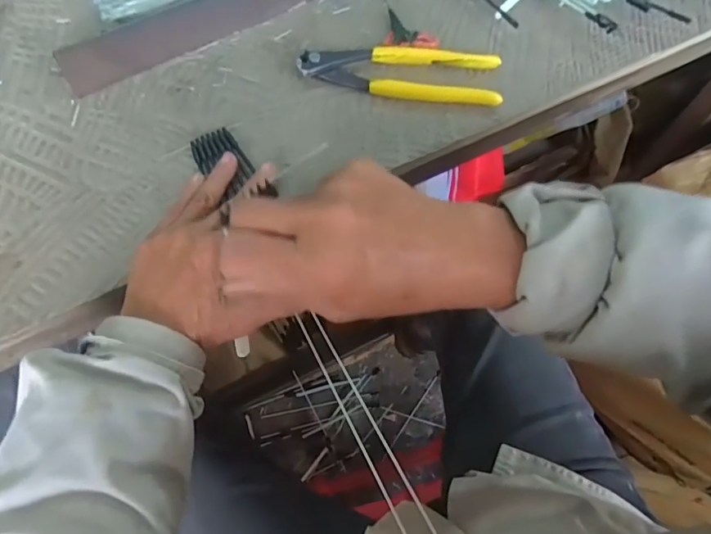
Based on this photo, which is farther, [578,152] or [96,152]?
[578,152]

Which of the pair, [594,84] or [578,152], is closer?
[594,84]

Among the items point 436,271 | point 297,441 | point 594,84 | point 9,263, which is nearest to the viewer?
point 436,271

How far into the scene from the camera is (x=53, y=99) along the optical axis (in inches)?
15.41

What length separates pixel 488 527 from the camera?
1.139ft

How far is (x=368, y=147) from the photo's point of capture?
0.37 metres

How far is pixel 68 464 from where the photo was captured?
8.74 inches

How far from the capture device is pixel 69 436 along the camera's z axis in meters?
0.23

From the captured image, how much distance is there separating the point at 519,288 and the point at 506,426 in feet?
1.05

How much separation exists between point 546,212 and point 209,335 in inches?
7.81

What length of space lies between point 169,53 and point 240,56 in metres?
0.06

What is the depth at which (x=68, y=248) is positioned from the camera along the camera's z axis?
13.23 inches

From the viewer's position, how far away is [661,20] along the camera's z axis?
1.452 ft

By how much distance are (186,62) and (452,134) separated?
0.756 ft

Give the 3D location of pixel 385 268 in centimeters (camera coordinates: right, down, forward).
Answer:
(1.3, 0.0, 20.2)

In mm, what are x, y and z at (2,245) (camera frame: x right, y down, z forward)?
(-245, -15, 335)

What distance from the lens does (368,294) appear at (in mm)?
206

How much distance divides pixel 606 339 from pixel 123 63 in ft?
1.33

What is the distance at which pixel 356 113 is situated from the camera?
388 millimetres

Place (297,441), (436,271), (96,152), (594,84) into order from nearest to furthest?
(436,271) < (96,152) < (594,84) < (297,441)

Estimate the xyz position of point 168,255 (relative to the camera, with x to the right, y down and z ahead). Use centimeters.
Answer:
(-11.5, -0.7, 29.6)

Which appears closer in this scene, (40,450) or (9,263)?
(40,450)

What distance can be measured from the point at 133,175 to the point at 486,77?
297mm
